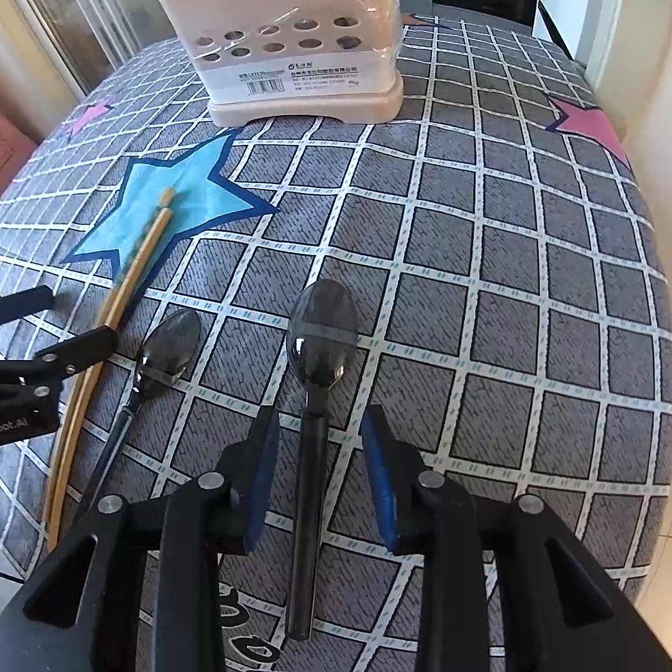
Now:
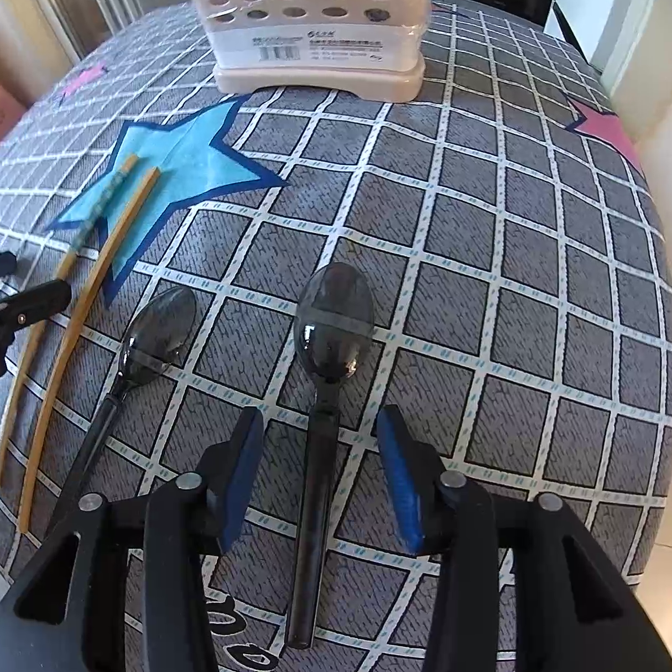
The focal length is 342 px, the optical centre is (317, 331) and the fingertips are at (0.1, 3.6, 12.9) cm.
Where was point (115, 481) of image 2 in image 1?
[131, 485]
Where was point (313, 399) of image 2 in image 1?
[305, 403]
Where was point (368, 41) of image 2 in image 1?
[344, 68]
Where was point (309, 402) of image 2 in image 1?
[301, 406]
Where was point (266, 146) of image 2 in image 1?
[259, 176]
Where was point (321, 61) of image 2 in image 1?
[303, 91]
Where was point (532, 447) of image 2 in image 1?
[519, 441]
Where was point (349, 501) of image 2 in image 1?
[340, 496]
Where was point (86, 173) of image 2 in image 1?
[97, 208]
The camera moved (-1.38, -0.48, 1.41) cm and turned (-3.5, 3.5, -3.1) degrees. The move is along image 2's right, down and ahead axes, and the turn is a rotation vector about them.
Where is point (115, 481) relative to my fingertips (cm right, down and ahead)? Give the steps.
Same point in image 1: (131, 485)
Lens distortion: noticeable, but triangulation still works here
Corrected for the turn = (131, 485) rotated by (3.5, -3.5, 3.1) degrees = (100, 455)
Parallax in y = 455 - 481 = -26 px
Pixels from centre = 455 - 331 = 124 px
Depth = (focal length · move down - pixels from centre · move ahead) / parallax = (342 · (-0.48) - 124 · 1.41) / (-26) = (-164.16 - 174.84) / (-26) = -339 / (-26) = 13.0 cm
Right of the camera ≈ -9.6 cm
Down from the camera ≈ 7.1 cm
Offset = (right, down, depth) - fingertips = (-9.6, 7.1, 13.0) - (0.1, 3.6, 12.9) = (-9.7, 3.5, 0.1) cm
Between the fingers? no
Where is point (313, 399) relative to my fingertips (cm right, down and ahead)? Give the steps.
Same point in image 1: (305, 403)
Lens distortion: small
Corrected for the turn = (305, 403) rotated by (3.5, -3.5, 3.1) degrees = (281, 380)
Parallax in x = 281 - 313 = -32 px
Pixels from centre = 281 - 317 = -36 px
Depth = (focal length · move right - pixels from centre · move ahead) / parallax = (342 · (-1.38) - (-36) · 1.41) / (-32) = (-471.96 - (-50.76)) / (-32) = -421.2 / (-32) = 13.2 cm
Right of the camera = (x - centre x) · depth / focal length = (313 - 317) · 13.2 / 342 = -0.2 cm
Down from the camera = (y - centre y) · depth / focal length = (399 - 331) · 13.2 / 342 = 2.6 cm
Offset = (right, down, depth) - fingertips = (-0.2, 2.6, 13.2) - (0.1, 3.6, 12.9) = (-0.3, -1.0, 0.3) cm
Between the fingers? maybe
